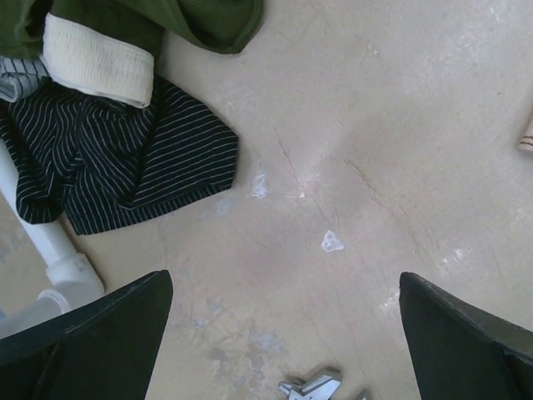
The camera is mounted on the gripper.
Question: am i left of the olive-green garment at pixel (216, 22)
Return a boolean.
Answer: False

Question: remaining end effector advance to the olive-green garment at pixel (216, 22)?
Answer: Approximately 17.4 cm

